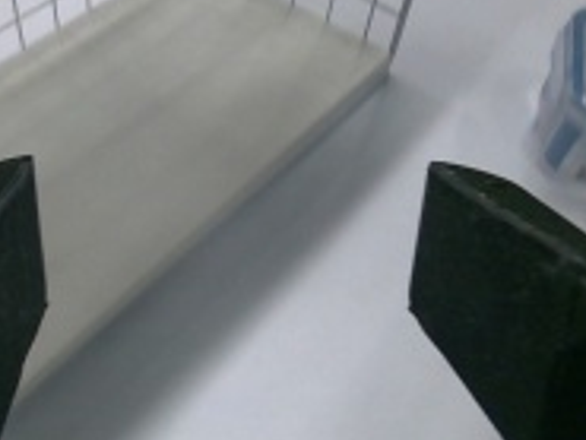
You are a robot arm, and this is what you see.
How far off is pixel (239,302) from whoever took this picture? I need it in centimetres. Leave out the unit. 29.5
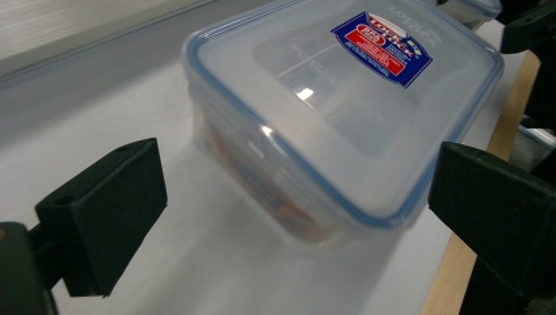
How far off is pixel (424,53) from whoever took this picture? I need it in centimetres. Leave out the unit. 17.1
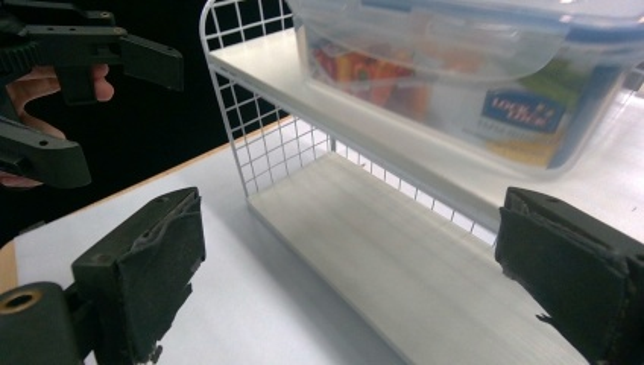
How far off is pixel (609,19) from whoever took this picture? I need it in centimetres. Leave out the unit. 10.4
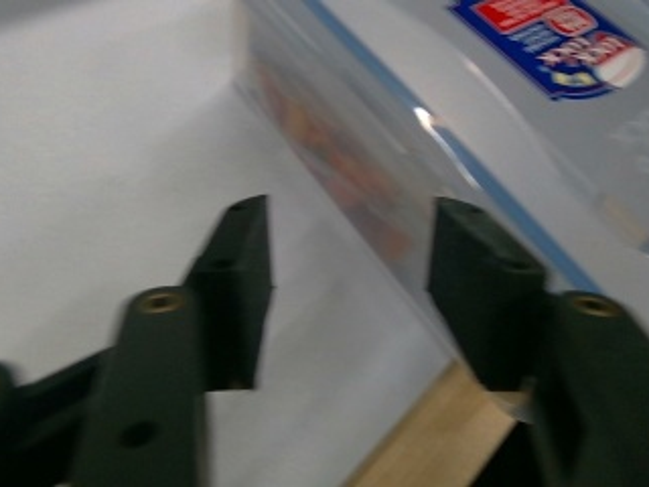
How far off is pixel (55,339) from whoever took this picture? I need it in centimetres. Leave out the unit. 12.6
